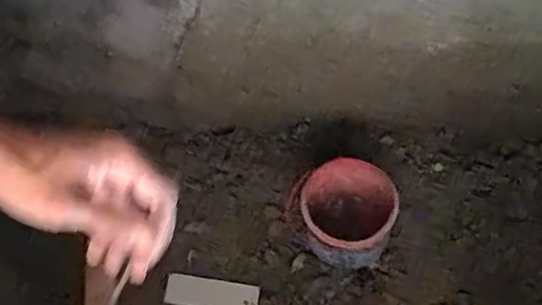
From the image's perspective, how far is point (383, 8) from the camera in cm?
112.5

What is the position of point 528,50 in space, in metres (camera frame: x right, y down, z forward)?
(0.485, -0.193, 1.161)

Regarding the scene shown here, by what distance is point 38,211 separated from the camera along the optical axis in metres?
0.376

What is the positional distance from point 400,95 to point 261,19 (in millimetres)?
362

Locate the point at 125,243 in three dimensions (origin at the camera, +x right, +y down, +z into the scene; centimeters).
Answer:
(-9.8, 6.1, 39.7)

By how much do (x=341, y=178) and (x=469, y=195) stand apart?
0.343m

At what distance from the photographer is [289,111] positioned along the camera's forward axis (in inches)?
52.68

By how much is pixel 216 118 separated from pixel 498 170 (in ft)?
2.064

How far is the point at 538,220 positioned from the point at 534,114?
0.796ft

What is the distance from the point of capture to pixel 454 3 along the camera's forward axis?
1.109 meters

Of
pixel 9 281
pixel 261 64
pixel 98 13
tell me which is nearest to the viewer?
pixel 9 281

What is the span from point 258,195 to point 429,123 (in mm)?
406

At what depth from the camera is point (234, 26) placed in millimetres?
1128

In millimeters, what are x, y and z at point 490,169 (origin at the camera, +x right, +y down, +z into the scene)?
(481, 38, 1342)

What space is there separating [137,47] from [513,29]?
703 mm

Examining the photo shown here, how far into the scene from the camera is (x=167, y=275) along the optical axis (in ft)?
4.190

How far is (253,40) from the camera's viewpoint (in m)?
1.162

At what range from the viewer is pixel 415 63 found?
1226mm

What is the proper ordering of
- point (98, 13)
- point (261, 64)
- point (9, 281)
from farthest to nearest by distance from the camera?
point (261, 64) → point (98, 13) → point (9, 281)

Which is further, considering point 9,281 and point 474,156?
point 474,156

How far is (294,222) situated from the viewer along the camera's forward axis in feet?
4.344

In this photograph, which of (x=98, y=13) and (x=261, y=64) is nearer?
(x=98, y=13)
